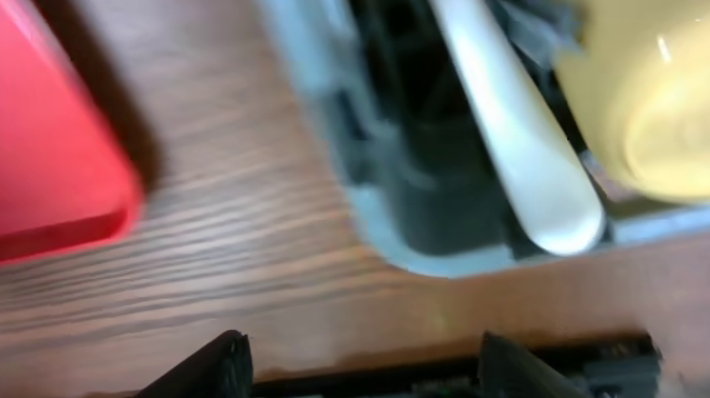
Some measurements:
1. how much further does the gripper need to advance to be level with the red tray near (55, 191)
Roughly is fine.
about 16cm
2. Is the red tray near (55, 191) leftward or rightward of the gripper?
left
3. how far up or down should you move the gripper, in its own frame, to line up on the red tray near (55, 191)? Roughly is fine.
3cm down
